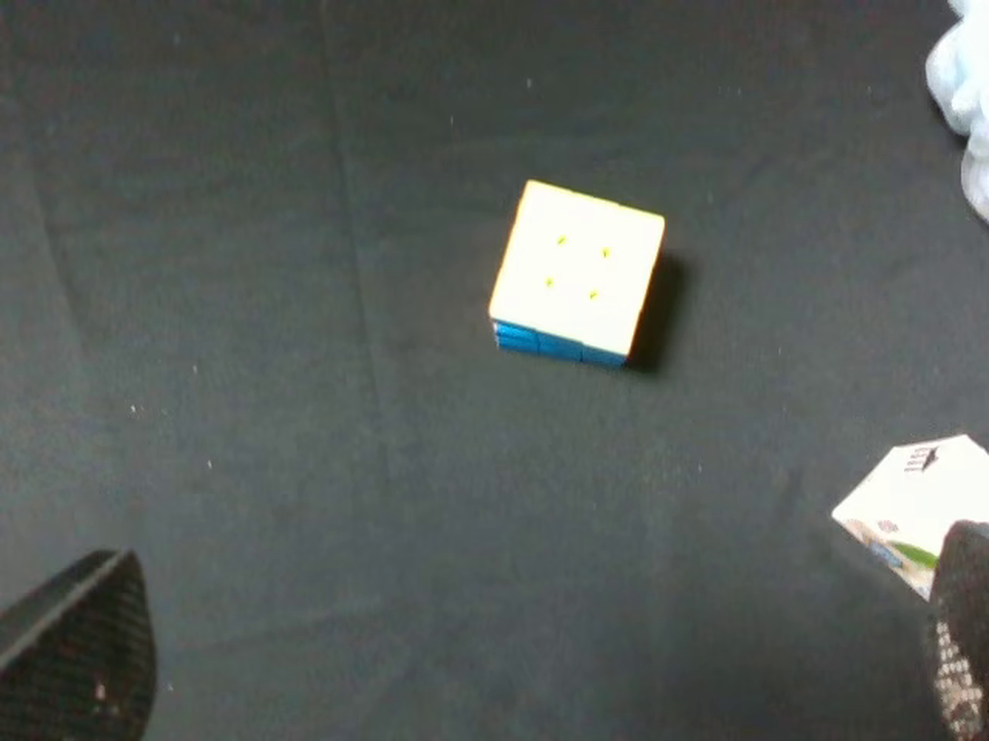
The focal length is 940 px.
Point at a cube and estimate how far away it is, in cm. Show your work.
Location: (581, 253)
Edge pixels: (504, 259), (643, 300)
Size in pixels = √((643 - 504)² + (300 - 259)²) = 145 px
Real size ≈ 5.6 cm
Distance = focal length · real size / size in pixels = 940 · 5.6 / 145 = 36.3 cm
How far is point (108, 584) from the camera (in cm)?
10.2
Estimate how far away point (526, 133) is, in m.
0.427
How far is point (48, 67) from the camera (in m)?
0.430
